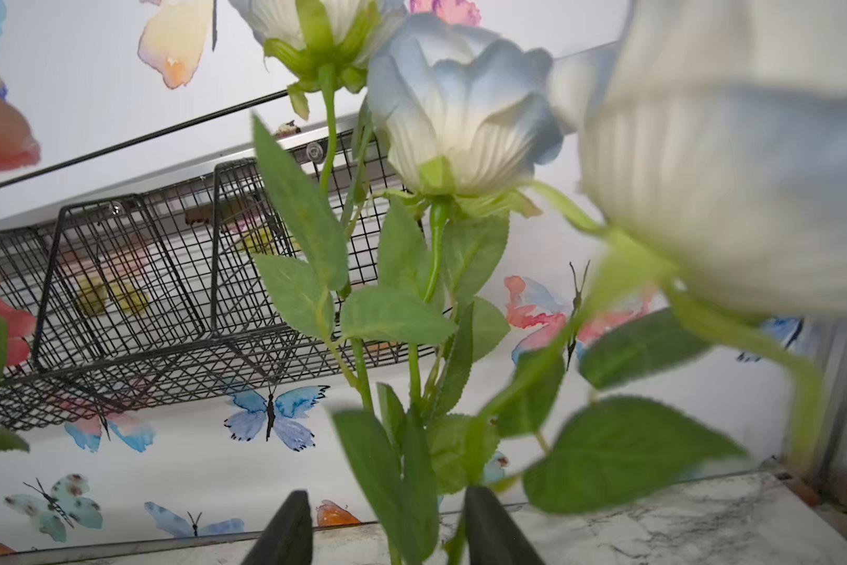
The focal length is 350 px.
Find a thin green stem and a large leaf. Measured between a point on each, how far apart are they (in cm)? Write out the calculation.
Thin green stem: at (355, 341), depth ~ 15.5 cm
Large leaf: at (302, 299), depth ~ 15.5 cm
Difference across the image ~ 2.9 cm
Depth difference = 15.5 - 15.5 = 0.0 cm
Total distance = sqrt(difference across the image**2 + depth difference**2) = sqrt(2.9**2 + 0.0**2) = 2.9 cm
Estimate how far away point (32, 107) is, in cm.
31.3
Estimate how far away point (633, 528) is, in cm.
35.3
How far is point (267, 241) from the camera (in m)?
0.34
